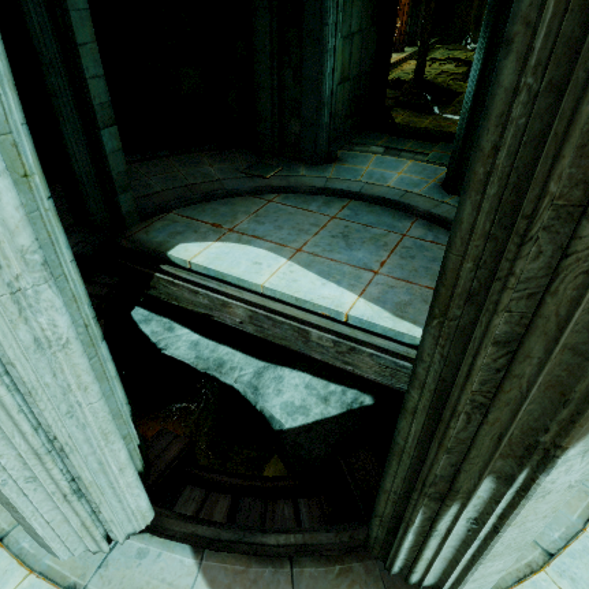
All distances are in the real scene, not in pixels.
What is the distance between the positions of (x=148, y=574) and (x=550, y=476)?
3.53 m

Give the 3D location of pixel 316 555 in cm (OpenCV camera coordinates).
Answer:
(21, 253, 395)

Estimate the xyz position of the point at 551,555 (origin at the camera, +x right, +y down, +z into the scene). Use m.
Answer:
(2.51, 2.55, 3.98)

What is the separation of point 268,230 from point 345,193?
2.43m

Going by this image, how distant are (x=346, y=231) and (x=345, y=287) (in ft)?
6.65

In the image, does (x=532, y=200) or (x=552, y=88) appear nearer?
(x=552, y=88)

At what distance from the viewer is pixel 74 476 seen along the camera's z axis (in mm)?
3353

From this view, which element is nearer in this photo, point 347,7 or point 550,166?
point 550,166

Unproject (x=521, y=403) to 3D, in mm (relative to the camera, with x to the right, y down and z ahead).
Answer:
(1178, 576, 2211)

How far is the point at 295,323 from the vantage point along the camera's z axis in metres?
7.18

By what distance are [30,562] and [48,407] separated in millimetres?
2230

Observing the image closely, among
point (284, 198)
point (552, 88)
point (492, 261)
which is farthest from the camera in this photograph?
point (284, 198)

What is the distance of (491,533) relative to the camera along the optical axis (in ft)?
9.53

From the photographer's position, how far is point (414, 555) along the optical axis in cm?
357

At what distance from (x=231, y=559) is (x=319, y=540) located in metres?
0.86

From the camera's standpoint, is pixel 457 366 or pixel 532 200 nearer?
pixel 532 200

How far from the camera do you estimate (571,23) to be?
1484mm

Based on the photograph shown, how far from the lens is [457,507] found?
9.52 feet

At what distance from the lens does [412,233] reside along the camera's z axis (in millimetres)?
9341

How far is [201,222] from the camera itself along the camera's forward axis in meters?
9.61

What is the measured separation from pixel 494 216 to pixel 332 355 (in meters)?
5.41

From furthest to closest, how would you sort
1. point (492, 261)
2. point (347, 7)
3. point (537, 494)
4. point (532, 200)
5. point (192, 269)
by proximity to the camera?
point (347, 7) > point (192, 269) > point (537, 494) > point (492, 261) > point (532, 200)

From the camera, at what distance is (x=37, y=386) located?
274 centimetres
